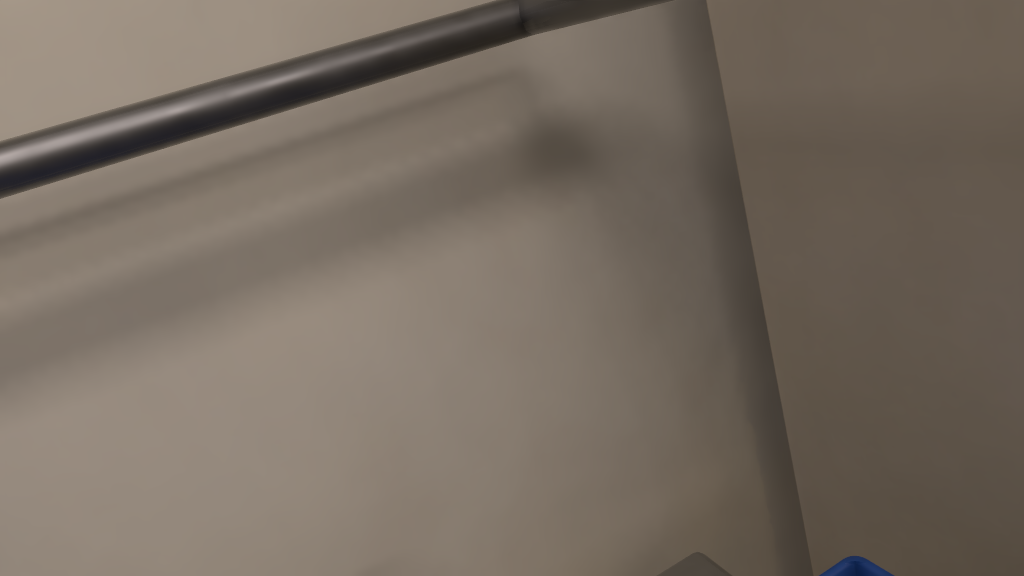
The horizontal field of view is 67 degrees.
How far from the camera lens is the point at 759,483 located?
33.07 inches

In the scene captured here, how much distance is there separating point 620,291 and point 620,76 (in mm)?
194

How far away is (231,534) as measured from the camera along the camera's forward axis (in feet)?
1.983

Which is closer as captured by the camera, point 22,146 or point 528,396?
point 22,146

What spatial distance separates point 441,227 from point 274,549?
0.963ft

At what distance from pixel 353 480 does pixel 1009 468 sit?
0.476m

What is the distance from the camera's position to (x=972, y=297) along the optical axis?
471mm

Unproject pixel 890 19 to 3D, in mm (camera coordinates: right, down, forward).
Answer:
(221, -157, 449)

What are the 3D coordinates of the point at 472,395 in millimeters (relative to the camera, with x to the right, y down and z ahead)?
(-34, 94, 672)

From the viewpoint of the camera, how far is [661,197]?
2.353 ft

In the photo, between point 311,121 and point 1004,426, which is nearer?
point 1004,426

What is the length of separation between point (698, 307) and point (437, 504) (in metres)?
0.314

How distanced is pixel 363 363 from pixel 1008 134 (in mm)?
464

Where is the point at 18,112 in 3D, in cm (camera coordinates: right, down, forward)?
(-31.8, -11.3, 49.6)

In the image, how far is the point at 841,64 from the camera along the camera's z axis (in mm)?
491

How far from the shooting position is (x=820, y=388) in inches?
24.86

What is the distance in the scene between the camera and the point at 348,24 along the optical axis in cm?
57.1

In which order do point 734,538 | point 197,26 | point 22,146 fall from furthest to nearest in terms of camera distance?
1. point 734,538
2. point 197,26
3. point 22,146

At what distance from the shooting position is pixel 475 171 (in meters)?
0.635

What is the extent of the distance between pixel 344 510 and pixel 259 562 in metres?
0.076

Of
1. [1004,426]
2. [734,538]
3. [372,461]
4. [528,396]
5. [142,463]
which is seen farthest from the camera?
[734,538]

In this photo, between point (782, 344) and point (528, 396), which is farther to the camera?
point (528, 396)

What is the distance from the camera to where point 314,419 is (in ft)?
2.020
